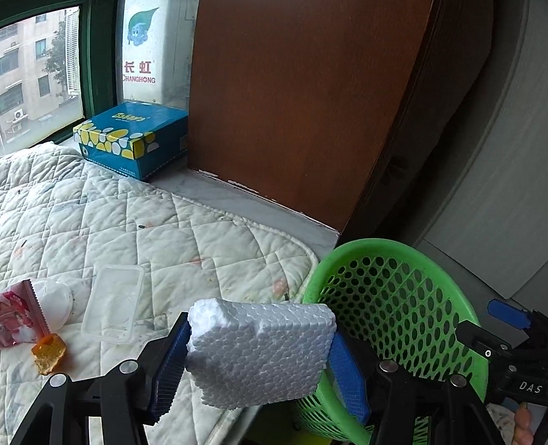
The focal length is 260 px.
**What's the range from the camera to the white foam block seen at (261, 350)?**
Its depth is about 9.0 centimetres.

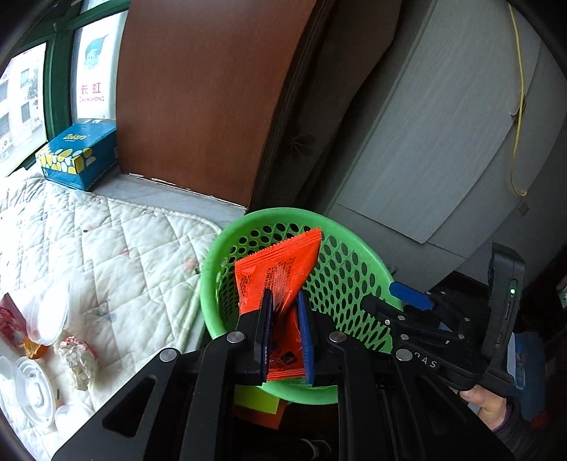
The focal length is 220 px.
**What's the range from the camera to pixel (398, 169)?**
Its depth is about 49.5 centimetres.

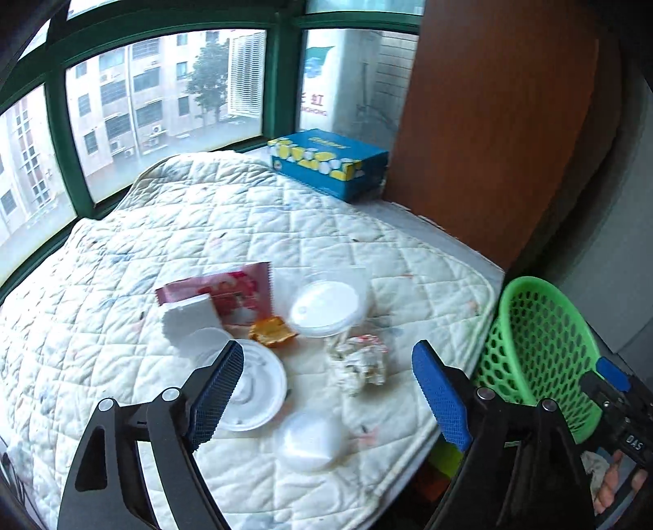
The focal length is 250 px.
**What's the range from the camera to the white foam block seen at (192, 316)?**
Its depth is about 22.3 centimetres.

